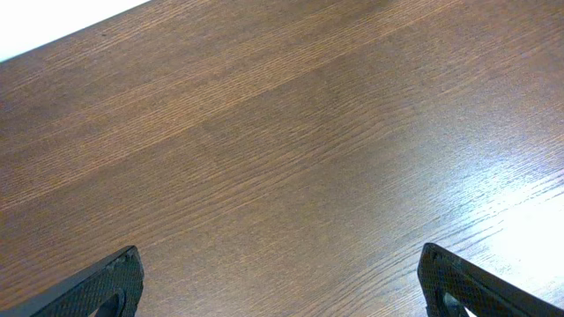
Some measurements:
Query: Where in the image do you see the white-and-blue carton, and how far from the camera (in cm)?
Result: Not in frame
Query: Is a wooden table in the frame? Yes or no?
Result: Yes
